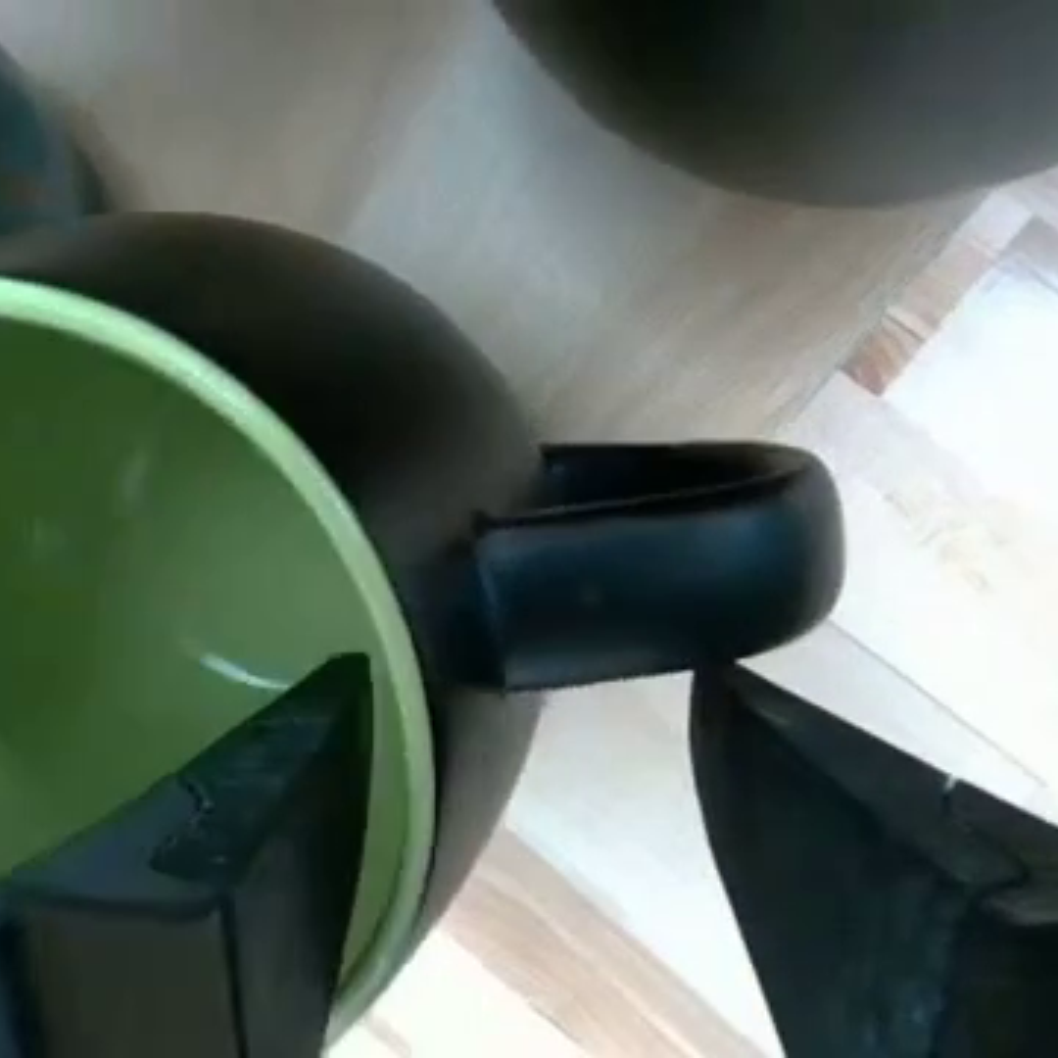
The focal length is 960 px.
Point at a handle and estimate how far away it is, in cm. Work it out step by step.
Pixel: (656, 553)
Endpoints: (479, 575), (838, 539)
Apparent size = sqrt((838 - 479)^2 + (575 - 539)^2) = 361 px
Real size: about 3.2 cm
Distance = focal length * real size / apparent size = 960 * 3.2 / 361 = 8.5 cm
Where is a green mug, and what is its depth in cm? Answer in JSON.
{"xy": [27, 592], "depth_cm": 14.7}
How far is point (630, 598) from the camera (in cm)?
8.3
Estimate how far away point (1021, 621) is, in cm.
18.0
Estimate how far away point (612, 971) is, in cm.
22.4
